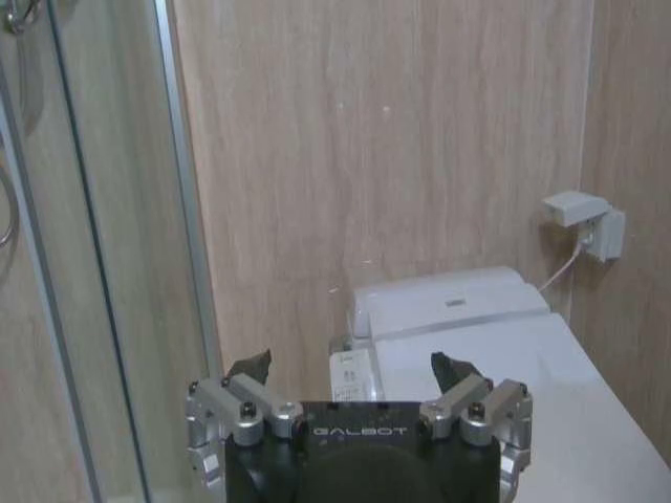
In this picture, how far from the camera is the spot at pixel <152, 331>?
Answer:
Close to 86.5 cm.
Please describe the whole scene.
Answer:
A robot gripper is in front of a white toilet with an electronic-looking seat in a bathroom. The walls have a light wood-grain look, and there is a glass panel with metal edging on the left. A small white fitting with a raised cover is on the wall to the right, with a cord running from it.
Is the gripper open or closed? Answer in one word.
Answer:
Open
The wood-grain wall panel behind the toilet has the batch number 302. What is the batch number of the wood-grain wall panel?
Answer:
Batch number 302
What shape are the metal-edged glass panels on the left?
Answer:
Tall, flat and straight-edged
Say whether the spot at pixel <397, 88> is located less than 130 cm from the camera that shot this.
Answer:
yes
Which of the spot at pixel <586, 388> and the spot at pixel <332, 152> is at the front, depth-wise?
Answer:
The spot at pixel <586, 388> is closer.
Estimate the distance between the camera and the white wall box @ <583, 219>.
Answer:
Depth: 82.6 cm.
